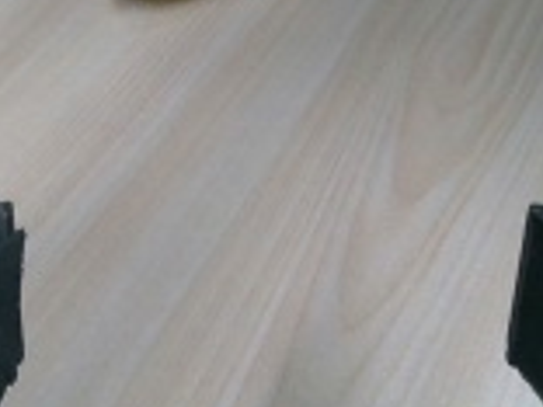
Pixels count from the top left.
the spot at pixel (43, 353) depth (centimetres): 16.6
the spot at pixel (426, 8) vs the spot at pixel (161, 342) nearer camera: spot at pixel (161, 342)
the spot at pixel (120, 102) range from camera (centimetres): 21.4
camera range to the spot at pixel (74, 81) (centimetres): 21.7
